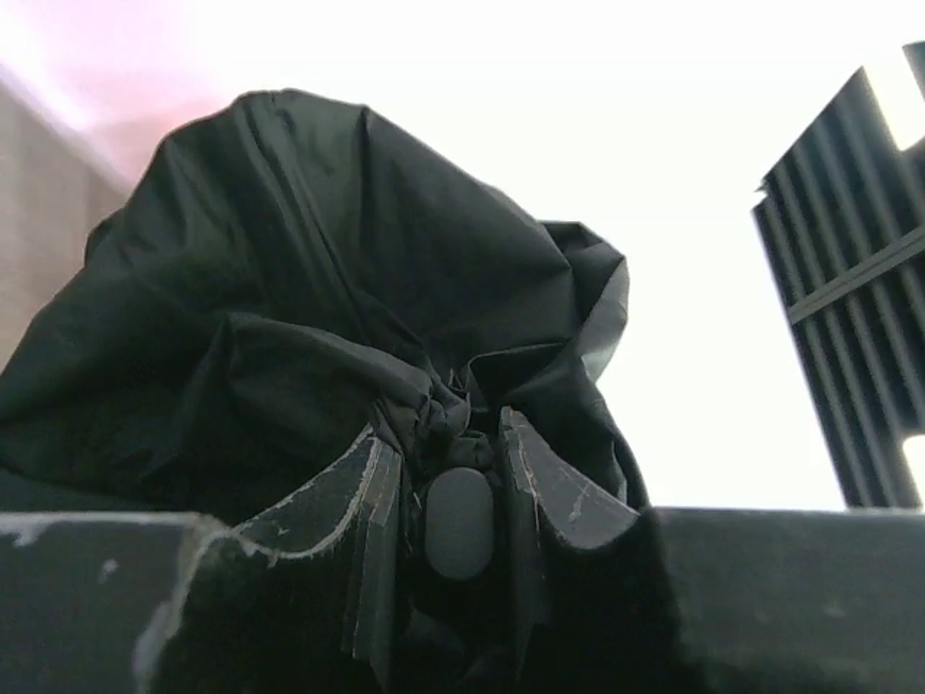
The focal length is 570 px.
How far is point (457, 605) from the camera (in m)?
0.11
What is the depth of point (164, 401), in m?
0.19
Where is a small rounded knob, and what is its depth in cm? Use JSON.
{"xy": [460, 521], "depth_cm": 11.0}
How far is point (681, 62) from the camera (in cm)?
65.6
